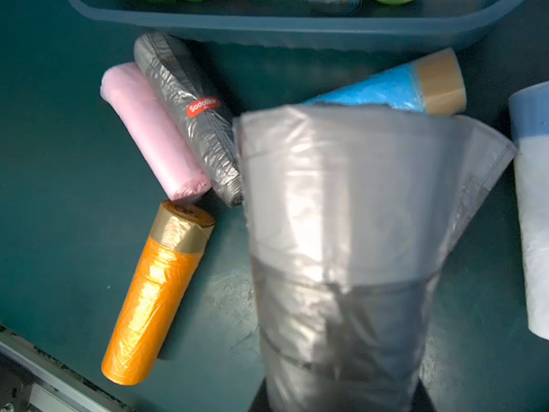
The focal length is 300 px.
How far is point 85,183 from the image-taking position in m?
0.362

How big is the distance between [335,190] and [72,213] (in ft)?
1.281

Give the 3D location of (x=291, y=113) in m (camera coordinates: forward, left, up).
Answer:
(0.052, -0.003, 0.015)

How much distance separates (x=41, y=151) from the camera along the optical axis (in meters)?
0.388

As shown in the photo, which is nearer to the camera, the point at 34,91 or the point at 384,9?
the point at 384,9

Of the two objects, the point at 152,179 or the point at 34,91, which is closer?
the point at 152,179

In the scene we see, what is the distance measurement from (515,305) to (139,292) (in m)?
0.298

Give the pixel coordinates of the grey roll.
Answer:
(337, 242)

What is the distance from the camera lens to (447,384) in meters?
0.214

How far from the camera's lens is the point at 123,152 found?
34.0cm

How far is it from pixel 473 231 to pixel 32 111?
47.8 centimetres

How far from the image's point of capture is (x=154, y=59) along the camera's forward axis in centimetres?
26.5

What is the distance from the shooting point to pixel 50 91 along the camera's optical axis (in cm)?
38.3

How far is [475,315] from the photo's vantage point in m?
0.205

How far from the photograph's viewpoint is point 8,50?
0.411 m

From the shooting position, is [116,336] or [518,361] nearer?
[518,361]

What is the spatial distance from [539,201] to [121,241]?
0.364 m

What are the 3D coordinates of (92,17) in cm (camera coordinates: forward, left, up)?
(25.3, 13.6, 13.4)
